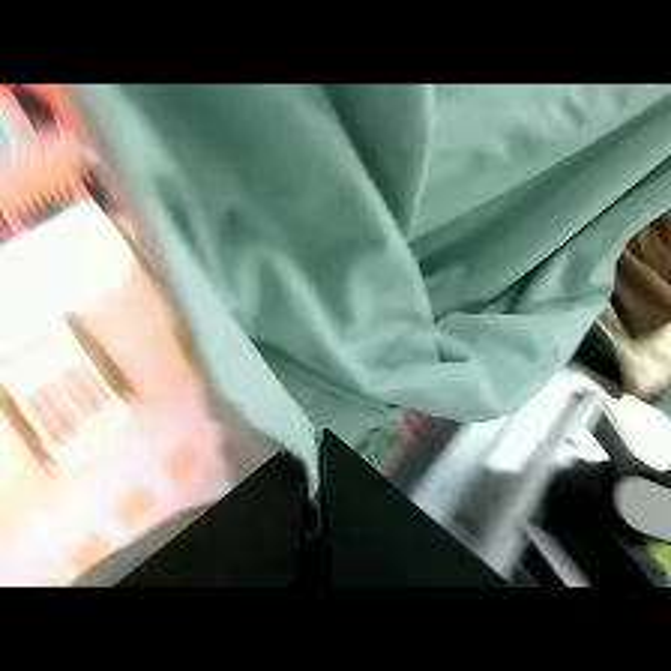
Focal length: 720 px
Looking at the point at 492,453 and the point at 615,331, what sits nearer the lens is the point at 492,453.
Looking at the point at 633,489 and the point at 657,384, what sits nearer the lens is the point at 633,489.
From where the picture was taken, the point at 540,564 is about 73.9 centimetres away.
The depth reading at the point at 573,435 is 83.4 centimetres.
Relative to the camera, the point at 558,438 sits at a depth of 83.9 centimetres.
